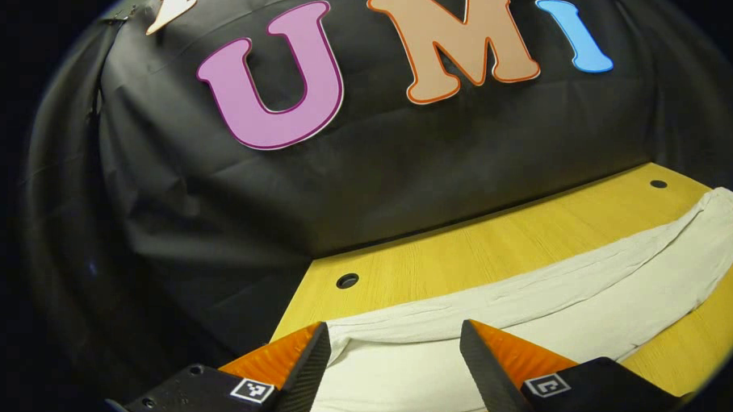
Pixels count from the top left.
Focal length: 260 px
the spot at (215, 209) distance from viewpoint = 21.5 inches
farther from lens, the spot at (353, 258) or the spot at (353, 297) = The spot at (353, 258)
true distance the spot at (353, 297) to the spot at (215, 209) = 15.7 inches
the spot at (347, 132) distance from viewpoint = 18.4 inches
